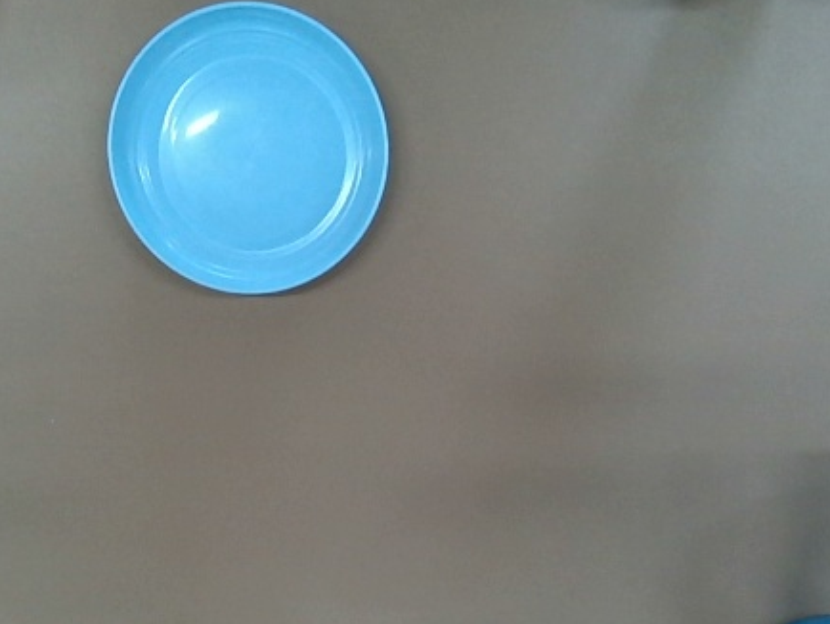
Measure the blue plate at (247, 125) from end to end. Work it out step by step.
Physical span ≈ 20.2 cm
Edges: (248, 2), (248, 293)
Span in the image = 293 − 2 = 291 px
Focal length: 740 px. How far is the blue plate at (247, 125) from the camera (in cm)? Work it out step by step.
Depth = focal length × physical span / span in the image = 740 × 20.2 / 291 = 51.4 cm
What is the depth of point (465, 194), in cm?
55.2
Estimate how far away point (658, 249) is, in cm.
55.9
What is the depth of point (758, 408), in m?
0.59
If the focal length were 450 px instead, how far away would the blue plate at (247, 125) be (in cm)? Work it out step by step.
Depth = focal length × physical span / span in the image = 450 × 20.2 / 291 = 31.2 cm
